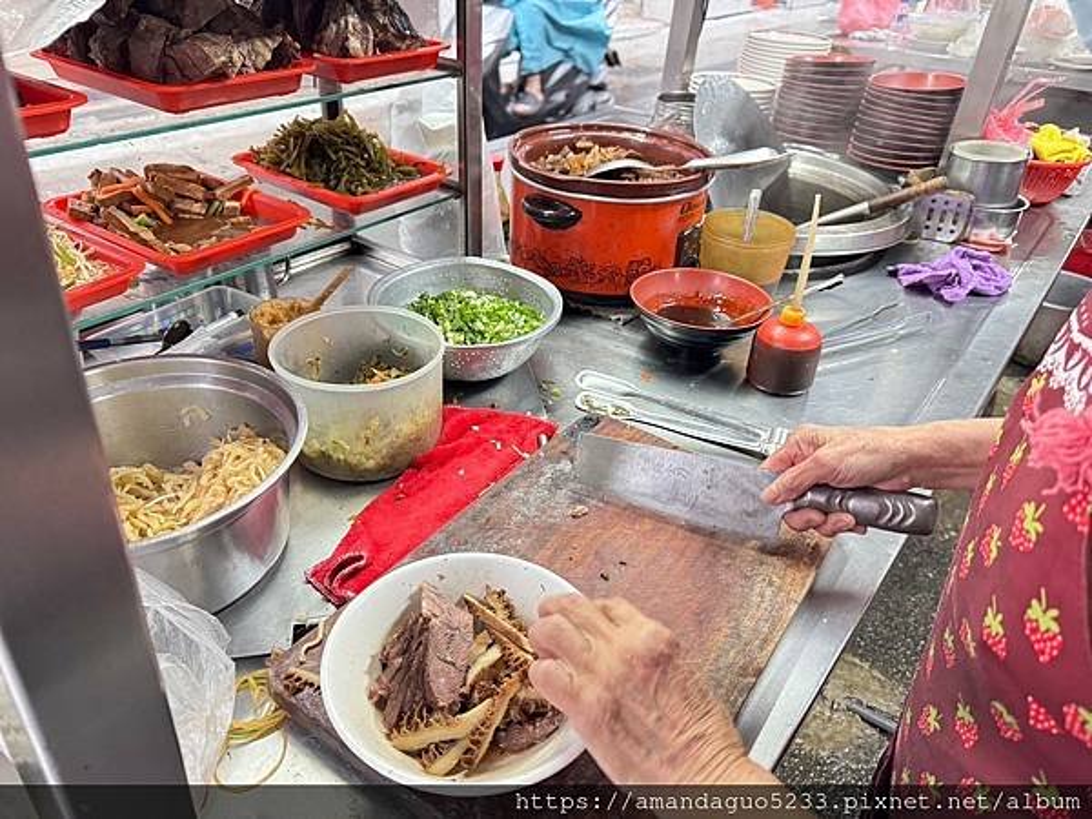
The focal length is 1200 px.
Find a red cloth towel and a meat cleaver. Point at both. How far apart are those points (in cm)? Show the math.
Red cloth towel: pixel (428, 495), depth ~ 104.3 cm
Meat cleaver: pixel (732, 492), depth ~ 100.2 cm
Difference across the image ~ 25.8 cm
Depth difference = 104.3 - 100.2 = 4.1 cm
Straight-line distance = sqrt(difference across the image**2 + depth difference**2) = sqrt(25.8**2 + 4.1**2) = 26.1 cm
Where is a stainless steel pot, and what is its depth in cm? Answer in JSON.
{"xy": [186, 434], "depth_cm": 101.1}
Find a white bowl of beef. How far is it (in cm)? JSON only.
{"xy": [439, 674], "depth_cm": 82.9}
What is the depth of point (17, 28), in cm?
93.7
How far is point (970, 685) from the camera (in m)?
0.768
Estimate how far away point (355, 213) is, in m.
1.151
